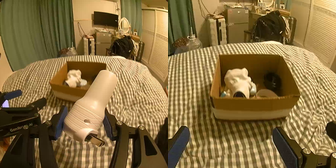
Looking at pixel <259, 127> and the checked bedspread at <197, 99>, the one further back is the checked bedspread at <197, 99>.
The range from the camera to the dark bag at <270, 24> is 1.32 meters.
Judging by eye, the small fridge at <237, 24> is 1.88 meters from the camera.
The distance of the dark bag at <270, 24> from the checked bedspread at <197, 99> is about 1.33 meters.
